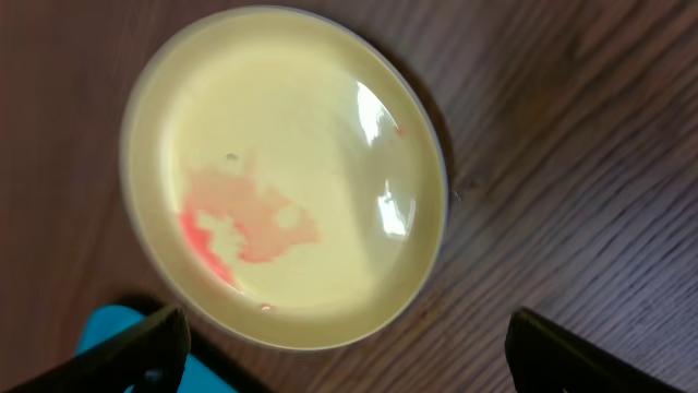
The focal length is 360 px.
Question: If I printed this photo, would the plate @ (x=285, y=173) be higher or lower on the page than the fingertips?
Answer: In the photo, the plate @ (x=285, y=173) appears higher than the fingertips.

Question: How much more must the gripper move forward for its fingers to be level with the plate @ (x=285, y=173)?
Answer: The plate @ (x=285, y=173): 107mm.

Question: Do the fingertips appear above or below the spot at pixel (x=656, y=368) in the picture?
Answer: The fingertips appear above the spot at pixel (x=656, y=368) in the picture.

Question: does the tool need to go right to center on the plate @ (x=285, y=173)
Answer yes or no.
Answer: No.

